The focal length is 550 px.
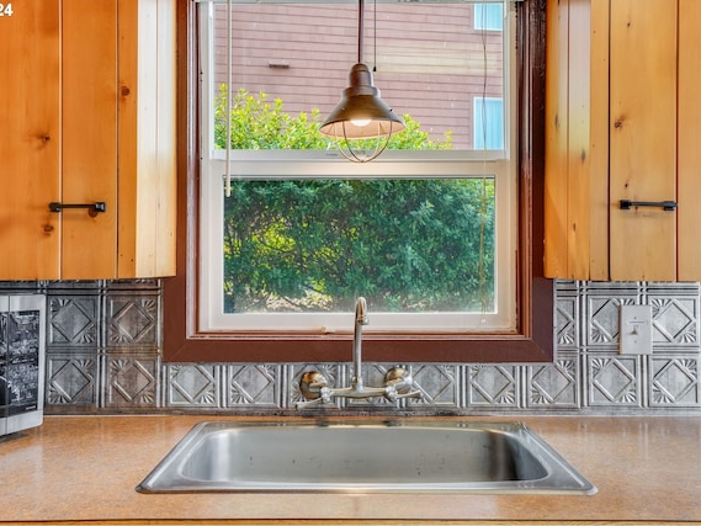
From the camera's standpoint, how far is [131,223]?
129 cm

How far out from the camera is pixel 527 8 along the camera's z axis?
1591 millimetres

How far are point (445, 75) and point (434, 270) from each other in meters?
0.60

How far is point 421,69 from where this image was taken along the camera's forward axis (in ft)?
5.53

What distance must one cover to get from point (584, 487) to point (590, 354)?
0.63m

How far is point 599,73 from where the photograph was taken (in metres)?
1.27

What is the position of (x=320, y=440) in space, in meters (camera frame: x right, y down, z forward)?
(-0.08, 0.47, 1.45)

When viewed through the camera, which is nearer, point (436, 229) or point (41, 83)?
point (41, 83)

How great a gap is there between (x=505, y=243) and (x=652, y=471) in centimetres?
73

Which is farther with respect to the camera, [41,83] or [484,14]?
[484,14]

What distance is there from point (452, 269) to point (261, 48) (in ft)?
2.91

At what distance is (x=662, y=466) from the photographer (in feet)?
3.77

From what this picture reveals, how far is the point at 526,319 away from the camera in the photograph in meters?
1.58

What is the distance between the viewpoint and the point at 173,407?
5.15ft

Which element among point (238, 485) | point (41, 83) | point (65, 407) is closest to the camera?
point (238, 485)

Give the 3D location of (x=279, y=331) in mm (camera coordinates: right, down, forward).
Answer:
(-211, 204, 1627)

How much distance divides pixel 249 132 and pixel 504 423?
111cm

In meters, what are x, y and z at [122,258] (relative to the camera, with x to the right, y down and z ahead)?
(-0.53, -0.01, 1.29)

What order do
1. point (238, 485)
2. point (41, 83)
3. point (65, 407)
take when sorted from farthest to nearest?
point (65, 407) → point (41, 83) → point (238, 485)

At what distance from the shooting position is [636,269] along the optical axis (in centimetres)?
126

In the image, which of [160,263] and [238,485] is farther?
[160,263]

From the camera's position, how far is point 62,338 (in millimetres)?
1579

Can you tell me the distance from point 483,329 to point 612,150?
2.05 feet
